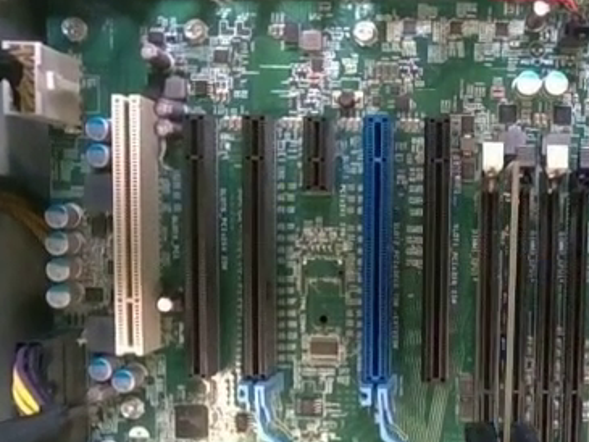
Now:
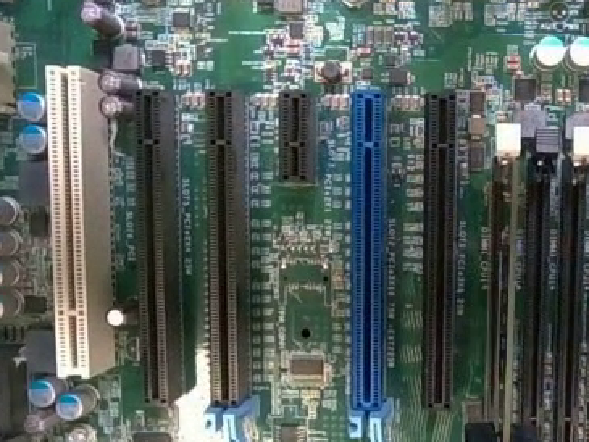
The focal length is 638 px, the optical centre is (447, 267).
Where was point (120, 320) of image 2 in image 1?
[169, 306]
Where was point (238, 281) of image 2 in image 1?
[266, 274]
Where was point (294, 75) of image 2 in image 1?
[315, 101]
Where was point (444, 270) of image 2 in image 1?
[441, 265]
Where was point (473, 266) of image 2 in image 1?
[465, 262]
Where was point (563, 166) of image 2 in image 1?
[540, 178]
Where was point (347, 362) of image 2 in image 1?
[358, 343]
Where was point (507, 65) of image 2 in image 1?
[493, 93]
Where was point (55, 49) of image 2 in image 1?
[115, 80]
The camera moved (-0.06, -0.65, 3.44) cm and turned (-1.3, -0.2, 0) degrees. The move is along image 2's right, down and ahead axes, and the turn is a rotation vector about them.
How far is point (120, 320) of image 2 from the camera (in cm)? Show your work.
In image 1: (169, 306)
Lens distortion: small
Without the rotation = (169, 306) rotated by (1.3, 0.2, 0) degrees = (172, 291)
Shift in x = 172 - 120 = 52 px
Pixels from centre = 172 - 447 = -275 px
Depth = (focal length · move right - pixels from centre · move ahead) / shift = (638 · (-0.06) - (-275) · 3.44) / 52 = (-38.28 - (-946)) / 52 = 907.72 / 52 = 17.5 cm
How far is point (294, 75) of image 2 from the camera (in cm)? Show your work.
In image 1: (315, 101)
Lens distortion: small
Without the rotation = (315, 101) rotated by (1.3, 0.2, 0) degrees = (317, 86)
Shift in x = 317 - 294 = 23 px
Pixels from centre = 317 - 447 = -130 px
Depth = (focal length · move right - pixels from centre · move ahead) / shift = (638 · (-0.06) - (-130) · 3.44) / 23 = (-38.28 - (-447.2)) / 23 = 408.92 / 23 = 17.8 cm
